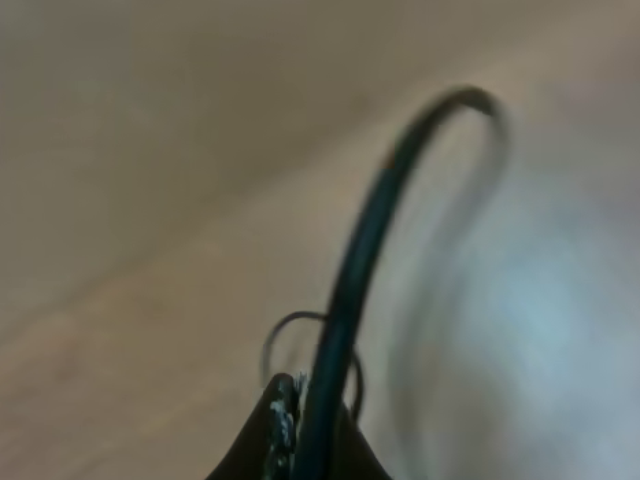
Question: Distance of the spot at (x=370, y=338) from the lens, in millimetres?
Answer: 353 millimetres

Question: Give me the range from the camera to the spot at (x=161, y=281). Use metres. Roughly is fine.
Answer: 0.44 metres

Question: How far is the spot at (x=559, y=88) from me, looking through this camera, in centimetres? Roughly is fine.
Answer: 36 centimetres

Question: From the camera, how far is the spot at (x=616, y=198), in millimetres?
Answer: 324 millimetres

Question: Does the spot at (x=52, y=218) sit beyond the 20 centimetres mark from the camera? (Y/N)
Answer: Y

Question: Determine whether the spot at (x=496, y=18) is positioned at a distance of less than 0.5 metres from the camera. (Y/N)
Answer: Y

